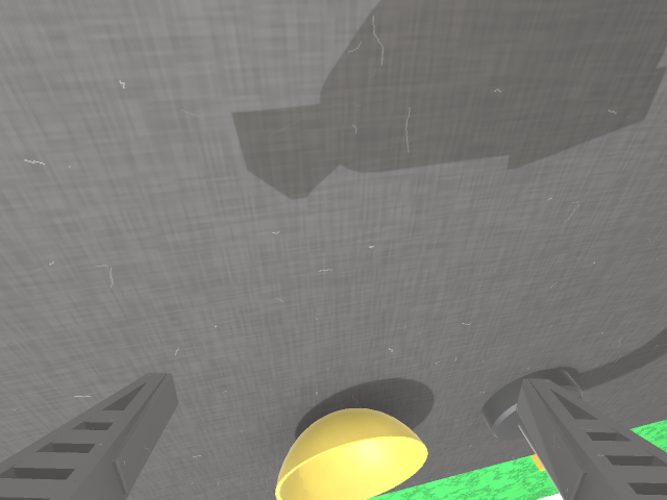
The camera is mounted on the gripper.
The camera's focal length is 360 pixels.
(1) What's the camera's distance to the bowl at [350, 463]? Roughly is fine. Use a full sentence.
Solution: The distance between the lens and the bowl at [350, 463] is 13 inches.
(2) Camera-to-spot at [319, 404] range? Roughly is fine. Use a full sentence.
Solution: Measured from the camera, the spot at [319, 404] is 11 inches away.
(3) Which is farther out, the spot at [632, 246] or the spot at [23, 399]? Use a full sentence.
Solution: Comparing the spot at [23, 399] and the spot at [632, 246], the more distant object is the spot at [632, 246].
(4) Find the depth of the spot at [9, 356]. Roughly is fine. Use a full sentence.
Solution: In camera coordinates, the spot at [9, 356] has a depth of 7 inches.
(5) distance from camera to the spot at [83, 301]? Roughly is fine. Use a full sentence.
Solution: The distance between the camera and the spot at [83, 301] comes out to 7 inches.
(6) What distance separates the spot at [508, 333] from the camera? Roughly is fine. Use a full sentence.
Solution: In camera coordinates, the spot at [508, 333] has a depth of 11 inches.
(7) Can you tell how far the spot at [208, 96] is from the camera? Roughly is fine. Use a full sentence.
Solution: The camera is separated from the spot at [208, 96] by 5 inches.
